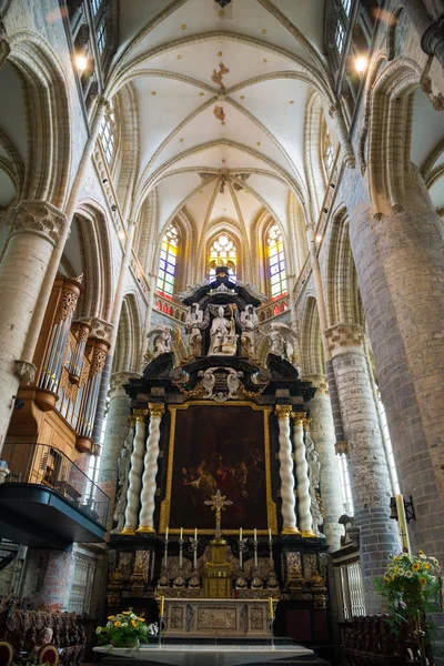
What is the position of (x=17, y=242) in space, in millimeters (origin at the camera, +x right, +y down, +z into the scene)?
(-4592, -2028, 10922)

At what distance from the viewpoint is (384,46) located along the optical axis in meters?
11.5

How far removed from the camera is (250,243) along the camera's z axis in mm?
27078

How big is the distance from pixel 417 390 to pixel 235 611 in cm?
629

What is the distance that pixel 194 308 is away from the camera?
1859cm

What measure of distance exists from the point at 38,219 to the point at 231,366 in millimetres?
7596

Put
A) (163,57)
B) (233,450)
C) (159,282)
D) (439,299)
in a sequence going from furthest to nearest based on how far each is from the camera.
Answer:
(159,282)
(163,57)
(233,450)
(439,299)

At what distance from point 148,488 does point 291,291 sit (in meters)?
12.0

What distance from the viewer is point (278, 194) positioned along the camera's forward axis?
2508 cm

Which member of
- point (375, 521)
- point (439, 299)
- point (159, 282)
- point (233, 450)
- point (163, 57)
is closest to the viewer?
point (439, 299)

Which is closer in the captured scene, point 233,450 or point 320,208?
point 233,450

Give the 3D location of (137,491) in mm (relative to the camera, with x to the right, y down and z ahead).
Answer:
(-2454, 4571, 14078)

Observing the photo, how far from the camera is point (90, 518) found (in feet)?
36.1

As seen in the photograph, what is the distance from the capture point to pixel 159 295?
2377 centimetres

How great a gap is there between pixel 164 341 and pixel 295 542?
8.39 meters

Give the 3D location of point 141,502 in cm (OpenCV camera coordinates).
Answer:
(-227, 477, 1373)

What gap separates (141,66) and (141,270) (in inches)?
323

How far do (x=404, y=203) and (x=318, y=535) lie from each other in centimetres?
909

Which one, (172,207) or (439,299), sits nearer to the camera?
(439,299)

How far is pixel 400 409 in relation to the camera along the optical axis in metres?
9.88

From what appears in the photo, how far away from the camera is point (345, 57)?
1468 centimetres

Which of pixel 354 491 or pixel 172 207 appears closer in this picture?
pixel 354 491

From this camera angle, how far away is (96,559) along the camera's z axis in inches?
579
